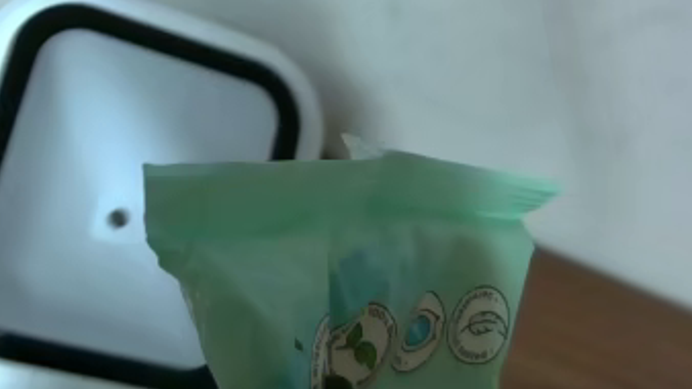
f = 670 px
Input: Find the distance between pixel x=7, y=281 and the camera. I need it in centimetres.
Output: 14.1 centimetres
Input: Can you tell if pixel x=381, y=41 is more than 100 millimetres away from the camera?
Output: yes
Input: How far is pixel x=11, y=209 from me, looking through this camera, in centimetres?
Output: 14.3 centimetres
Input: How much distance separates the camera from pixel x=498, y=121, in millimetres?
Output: 244 millimetres
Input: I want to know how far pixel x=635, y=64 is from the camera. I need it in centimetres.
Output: 21.6 centimetres
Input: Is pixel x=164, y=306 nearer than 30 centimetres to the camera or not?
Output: yes
